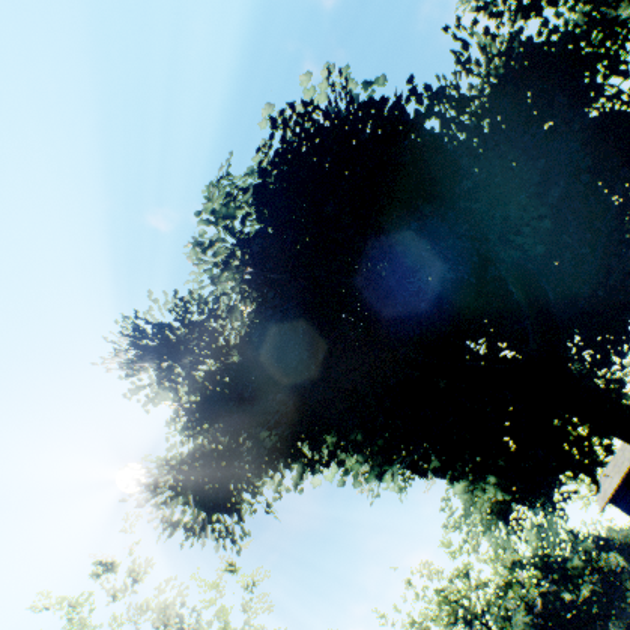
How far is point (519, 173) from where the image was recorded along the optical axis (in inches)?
567

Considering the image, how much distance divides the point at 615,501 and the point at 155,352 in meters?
32.0

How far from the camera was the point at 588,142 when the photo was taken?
699 inches

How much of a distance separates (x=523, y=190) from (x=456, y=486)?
17821 millimetres

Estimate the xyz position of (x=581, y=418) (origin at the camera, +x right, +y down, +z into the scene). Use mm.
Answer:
(11494, 4463, 20148)

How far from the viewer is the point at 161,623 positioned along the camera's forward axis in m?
25.6

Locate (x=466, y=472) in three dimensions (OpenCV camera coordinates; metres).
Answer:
(7.71, 7.97, 23.90)

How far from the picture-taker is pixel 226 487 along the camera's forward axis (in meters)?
17.4

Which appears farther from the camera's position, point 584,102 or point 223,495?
point 584,102

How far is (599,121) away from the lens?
1894 cm

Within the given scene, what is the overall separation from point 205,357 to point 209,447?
4.13 metres

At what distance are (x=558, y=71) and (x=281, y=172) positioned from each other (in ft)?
40.0

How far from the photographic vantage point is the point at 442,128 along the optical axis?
18.1 metres

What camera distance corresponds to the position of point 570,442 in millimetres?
24722

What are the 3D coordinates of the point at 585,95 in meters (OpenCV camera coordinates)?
(10.32, -8.35, 17.86)

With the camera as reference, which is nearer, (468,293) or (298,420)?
(298,420)

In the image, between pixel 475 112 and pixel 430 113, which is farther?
pixel 475 112

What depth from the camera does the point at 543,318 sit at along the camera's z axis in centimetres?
1874

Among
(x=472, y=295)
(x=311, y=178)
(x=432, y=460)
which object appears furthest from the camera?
(x=432, y=460)

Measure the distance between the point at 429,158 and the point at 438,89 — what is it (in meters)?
5.99

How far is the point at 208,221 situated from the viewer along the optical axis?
2118 centimetres

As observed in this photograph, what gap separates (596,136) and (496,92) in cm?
449

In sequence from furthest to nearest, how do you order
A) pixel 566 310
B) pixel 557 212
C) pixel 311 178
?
pixel 566 310 > pixel 557 212 > pixel 311 178
